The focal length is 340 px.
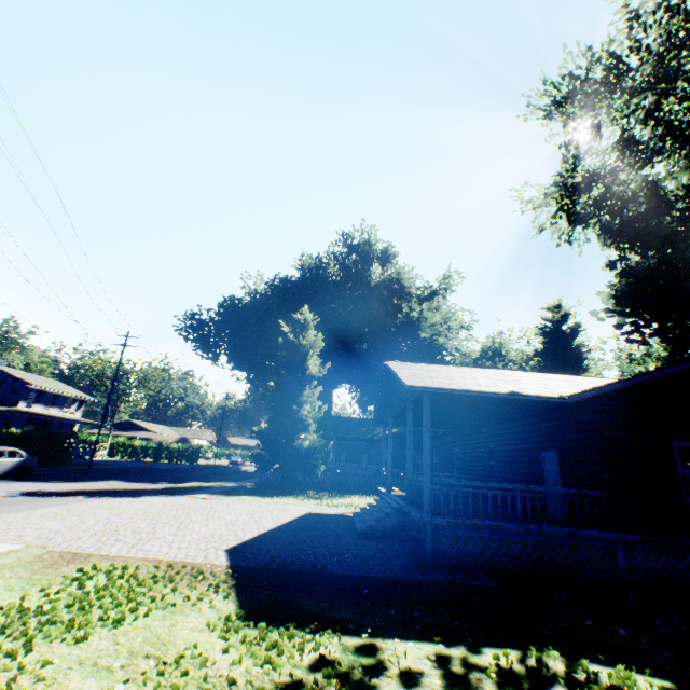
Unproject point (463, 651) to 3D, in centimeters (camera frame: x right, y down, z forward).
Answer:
(162, 421, 474)

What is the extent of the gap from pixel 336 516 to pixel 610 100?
84.9ft

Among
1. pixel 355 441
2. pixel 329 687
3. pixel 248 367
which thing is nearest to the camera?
pixel 329 687

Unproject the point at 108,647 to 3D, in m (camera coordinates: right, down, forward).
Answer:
(-2.92, 3.73, 4.25)

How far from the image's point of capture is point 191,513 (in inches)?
512

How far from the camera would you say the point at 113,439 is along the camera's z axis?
2146 inches

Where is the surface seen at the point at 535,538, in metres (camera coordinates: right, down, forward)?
(5.02, 5.11, 9.11)

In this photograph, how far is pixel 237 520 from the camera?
12484 mm

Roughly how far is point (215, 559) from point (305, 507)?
9.72 meters

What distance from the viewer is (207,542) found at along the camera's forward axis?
916cm

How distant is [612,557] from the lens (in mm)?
9039

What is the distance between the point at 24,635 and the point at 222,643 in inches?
94.4

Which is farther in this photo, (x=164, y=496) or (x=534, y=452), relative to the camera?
(x=164, y=496)

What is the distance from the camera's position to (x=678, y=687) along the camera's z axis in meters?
4.30

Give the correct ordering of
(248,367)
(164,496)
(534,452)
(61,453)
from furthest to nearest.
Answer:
(248,367), (61,453), (164,496), (534,452)

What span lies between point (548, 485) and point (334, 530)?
768cm

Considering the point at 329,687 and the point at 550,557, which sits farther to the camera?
the point at 550,557

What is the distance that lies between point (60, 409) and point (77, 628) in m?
53.7

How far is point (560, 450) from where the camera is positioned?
11547 mm

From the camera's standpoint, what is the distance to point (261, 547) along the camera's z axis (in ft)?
30.0

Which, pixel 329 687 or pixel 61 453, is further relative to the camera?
pixel 61 453

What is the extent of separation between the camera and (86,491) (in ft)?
54.0

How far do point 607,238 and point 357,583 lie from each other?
78.7 feet
